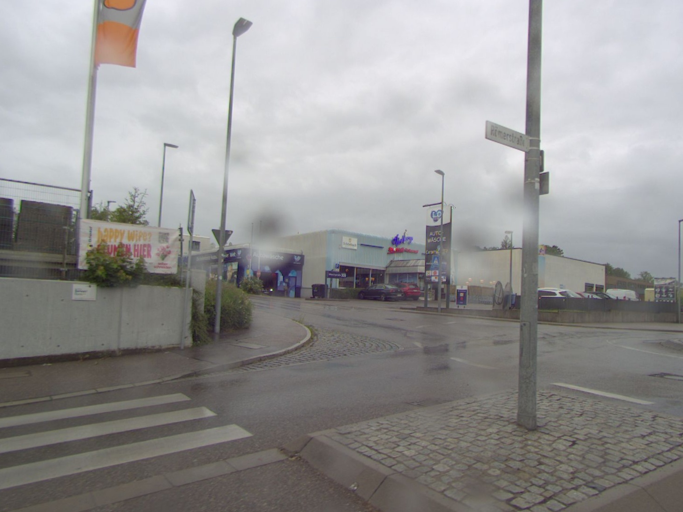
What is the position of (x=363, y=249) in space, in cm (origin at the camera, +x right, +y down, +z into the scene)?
(208, -55, 4531)

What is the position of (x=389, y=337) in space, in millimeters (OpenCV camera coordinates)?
(1345, 2208, 12987)

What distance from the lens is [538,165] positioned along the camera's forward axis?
4355 mm

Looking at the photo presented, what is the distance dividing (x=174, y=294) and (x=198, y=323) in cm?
96

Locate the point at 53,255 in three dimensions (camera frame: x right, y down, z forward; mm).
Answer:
(-5791, -6, 9172)

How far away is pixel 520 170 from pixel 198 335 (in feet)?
27.6

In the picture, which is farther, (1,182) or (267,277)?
(267,277)

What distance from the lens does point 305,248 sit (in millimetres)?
45972

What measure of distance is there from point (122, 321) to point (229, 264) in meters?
35.9

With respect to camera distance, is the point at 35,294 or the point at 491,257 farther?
the point at 491,257

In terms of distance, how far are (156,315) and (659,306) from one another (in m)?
41.7

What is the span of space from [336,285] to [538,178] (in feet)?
124

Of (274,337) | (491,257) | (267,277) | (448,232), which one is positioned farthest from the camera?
(491,257)

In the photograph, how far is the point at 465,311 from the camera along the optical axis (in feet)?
90.8

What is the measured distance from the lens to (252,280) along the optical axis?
3611cm

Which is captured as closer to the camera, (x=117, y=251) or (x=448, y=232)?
(x=117, y=251)

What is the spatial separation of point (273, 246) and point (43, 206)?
35.5m

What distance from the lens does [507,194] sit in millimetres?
4301

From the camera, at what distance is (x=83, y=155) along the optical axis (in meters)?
9.49

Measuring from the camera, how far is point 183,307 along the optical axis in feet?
33.3

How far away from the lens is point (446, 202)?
29625 mm

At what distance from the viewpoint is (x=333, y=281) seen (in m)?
42.9

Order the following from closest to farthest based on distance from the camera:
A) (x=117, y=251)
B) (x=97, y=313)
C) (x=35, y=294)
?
(x=35, y=294) → (x=97, y=313) → (x=117, y=251)
